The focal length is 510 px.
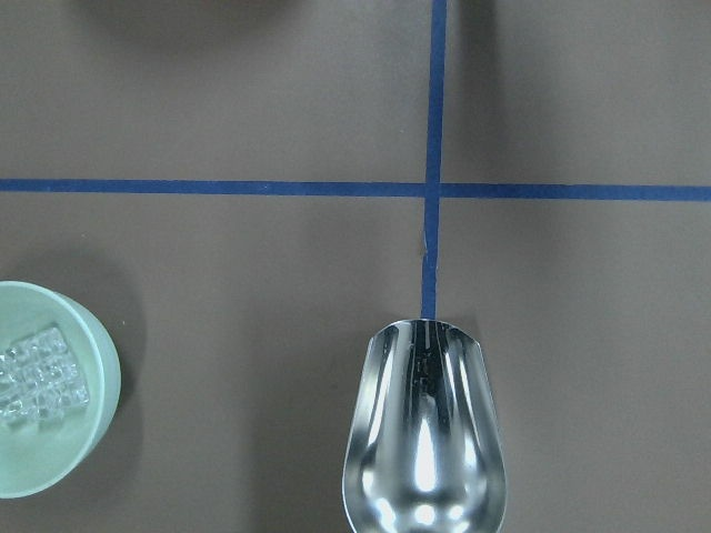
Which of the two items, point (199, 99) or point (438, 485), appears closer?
point (438, 485)

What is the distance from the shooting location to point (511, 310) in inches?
13.67

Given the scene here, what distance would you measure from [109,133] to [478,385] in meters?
0.324

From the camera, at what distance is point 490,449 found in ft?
1.057

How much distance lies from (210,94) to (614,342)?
1.091ft

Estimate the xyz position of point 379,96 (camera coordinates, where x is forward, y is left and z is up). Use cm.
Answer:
(36.6, -1.6, 12.0)

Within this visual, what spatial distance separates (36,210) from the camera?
39.1 centimetres

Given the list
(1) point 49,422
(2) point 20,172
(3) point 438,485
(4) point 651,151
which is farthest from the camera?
(2) point 20,172

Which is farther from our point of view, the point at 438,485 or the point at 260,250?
the point at 260,250

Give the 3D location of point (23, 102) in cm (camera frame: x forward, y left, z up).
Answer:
(39.7, 25.8, 12.6)

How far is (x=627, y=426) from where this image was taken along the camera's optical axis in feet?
1.098

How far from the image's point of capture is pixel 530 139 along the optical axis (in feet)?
1.155

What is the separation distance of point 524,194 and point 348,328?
0.498 feet

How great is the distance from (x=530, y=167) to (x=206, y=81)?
0.243 m

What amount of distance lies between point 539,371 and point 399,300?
0.104 m

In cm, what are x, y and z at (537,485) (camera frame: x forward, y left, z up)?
(34.0, -12.0, -14.7)

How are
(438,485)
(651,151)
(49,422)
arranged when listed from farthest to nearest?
(49,422) > (651,151) > (438,485)

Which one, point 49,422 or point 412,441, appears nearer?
point 412,441

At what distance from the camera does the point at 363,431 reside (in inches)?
12.95

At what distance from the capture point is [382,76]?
1.201 ft

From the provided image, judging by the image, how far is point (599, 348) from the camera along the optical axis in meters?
0.340

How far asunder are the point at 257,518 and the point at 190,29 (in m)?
0.359

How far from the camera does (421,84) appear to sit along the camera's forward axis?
14.28 inches
